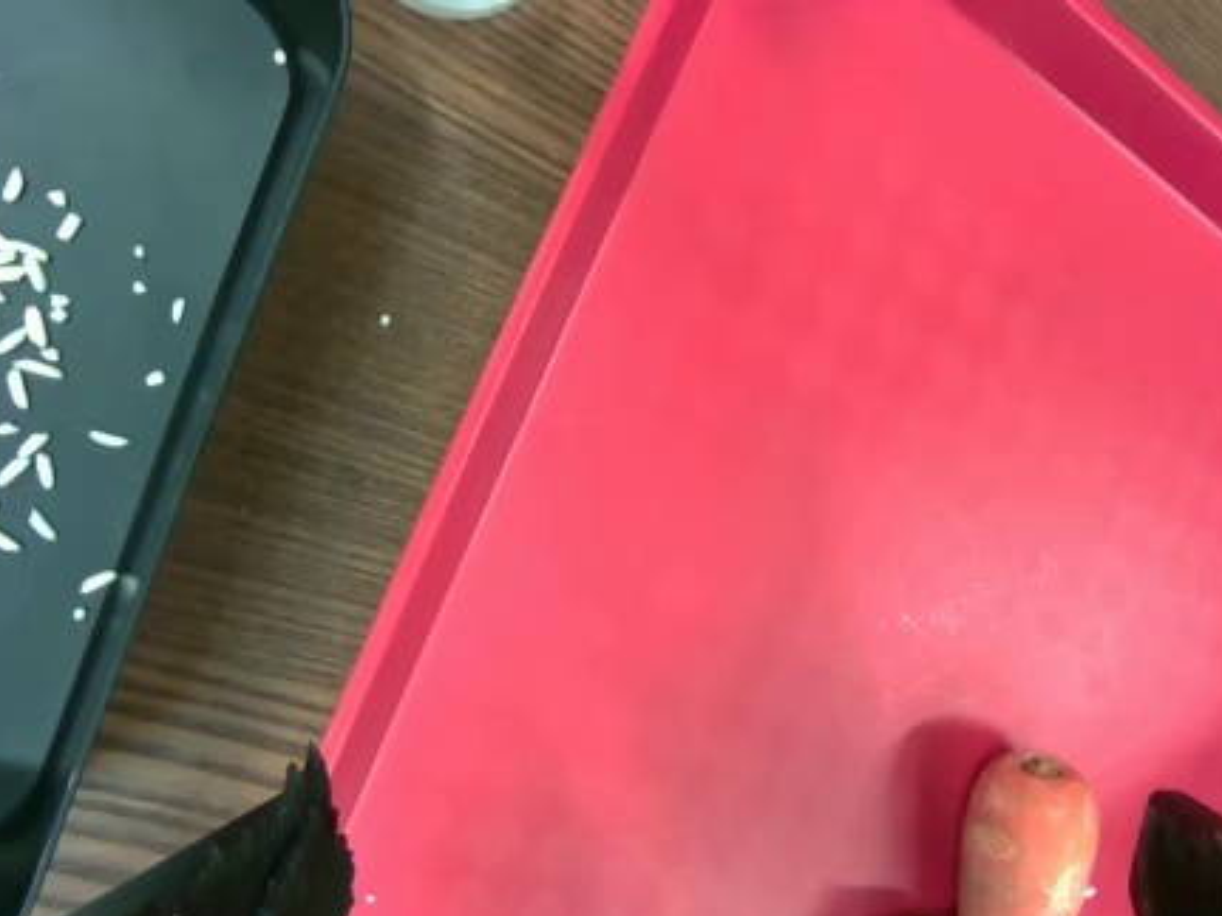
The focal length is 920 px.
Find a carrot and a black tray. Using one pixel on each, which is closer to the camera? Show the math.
Carrot: pixel (1033, 809), depth ≈ 24.2 cm
Black tray: pixel (168, 126), depth ≈ 16.4 cm
Comparison: 16.4 < 24.2
Answer: black tray
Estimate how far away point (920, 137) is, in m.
0.222
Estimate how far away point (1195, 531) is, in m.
0.283
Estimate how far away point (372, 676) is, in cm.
18.5
